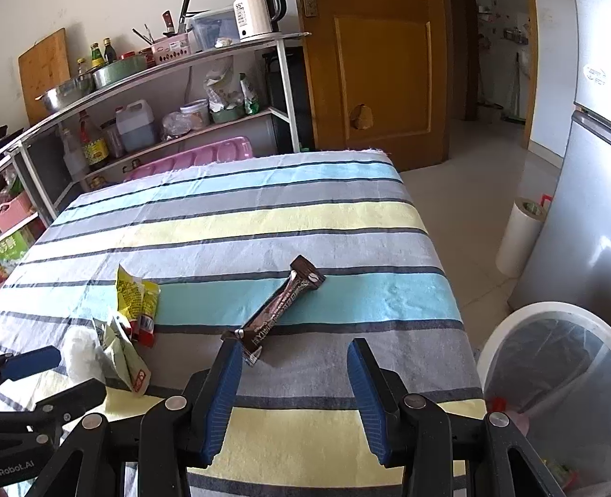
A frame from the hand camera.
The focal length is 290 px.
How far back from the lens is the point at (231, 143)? approx. 110.5cm
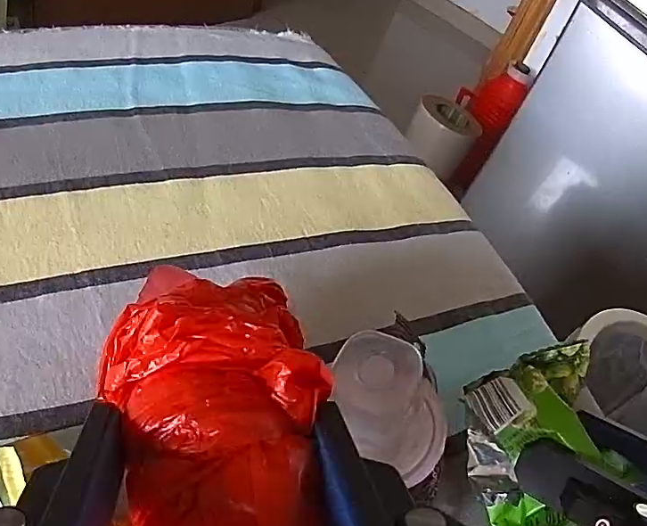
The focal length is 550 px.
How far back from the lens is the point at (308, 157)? approx. 28.5cm
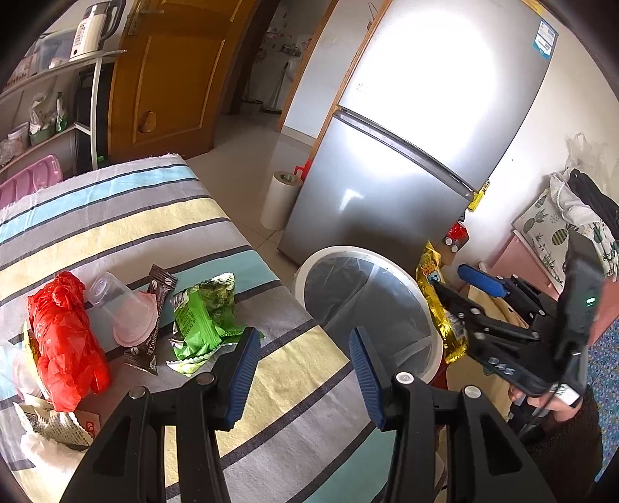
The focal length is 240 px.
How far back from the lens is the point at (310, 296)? approx. 41.1cm
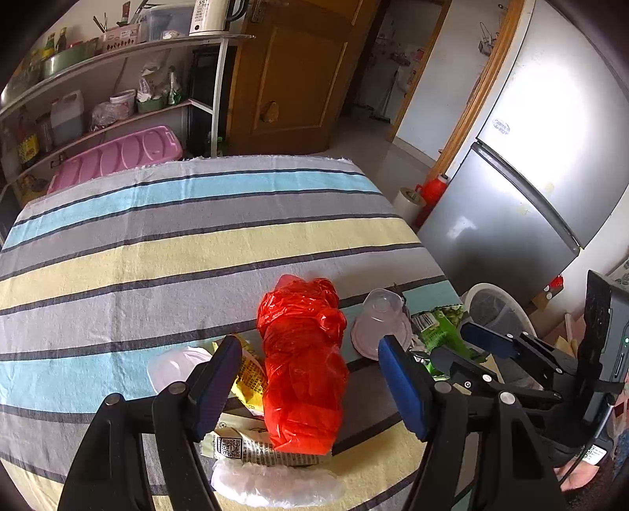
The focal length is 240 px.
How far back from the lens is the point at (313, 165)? approx. 33.2cm
